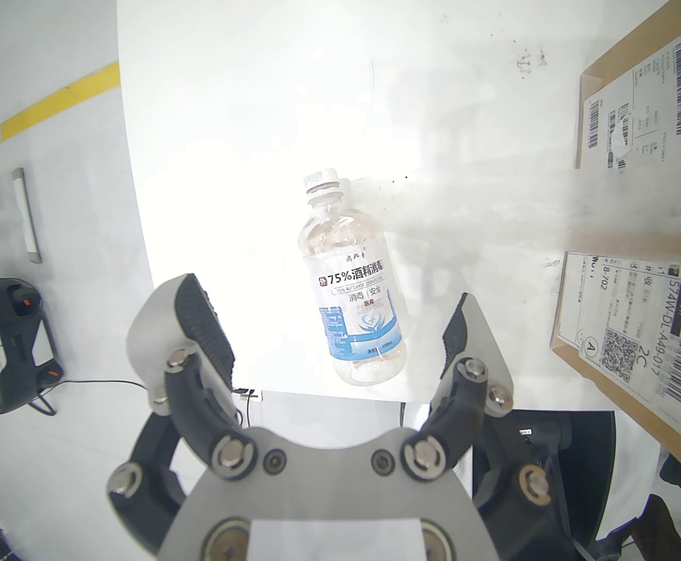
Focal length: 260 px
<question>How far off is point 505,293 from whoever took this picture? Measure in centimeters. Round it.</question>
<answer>23</answer>
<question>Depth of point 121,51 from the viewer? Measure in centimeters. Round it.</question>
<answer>25</answer>
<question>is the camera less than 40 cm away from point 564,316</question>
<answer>Yes</answer>
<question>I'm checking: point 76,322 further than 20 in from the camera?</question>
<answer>Yes</answer>
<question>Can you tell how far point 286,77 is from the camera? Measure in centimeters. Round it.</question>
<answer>23</answer>
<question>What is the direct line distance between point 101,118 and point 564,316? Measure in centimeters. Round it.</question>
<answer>153</answer>
